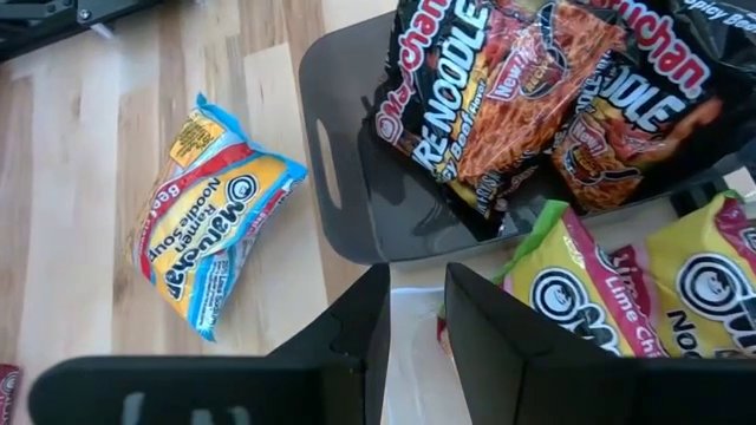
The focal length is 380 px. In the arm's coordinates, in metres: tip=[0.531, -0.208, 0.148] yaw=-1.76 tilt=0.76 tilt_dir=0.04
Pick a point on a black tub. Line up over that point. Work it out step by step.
Black tub: pixel (354, 195)
Going straight down, the gripper lands at: (449, 328)
Offset right in the image ≈ -0.062 m
Offset up in the image ≈ 0.093 m
Image right, in the arm's axes = (cos(yaw), sin(yaw)) = (cos(-1.76), sin(-1.76)) = (-0.188, -0.982)
Image up, in the arm's axes = (-sin(yaw), cos(yaw)) = (0.982, -0.188)
Move = offset right × image right + offset up × image up = -0.062 × (-0.188, -0.982) + 0.093 × (0.982, -0.188) = (0.103, 0.043) m
Goal = tip + move = (0.531, -0.208) + (0.103, 0.043) = (0.634, -0.165) m
Distance to move = √(0.103² + 0.043²) = 0.112 m
Lined up before the move (within 0.02 m)? 0.112 ≥ 0.02, so no
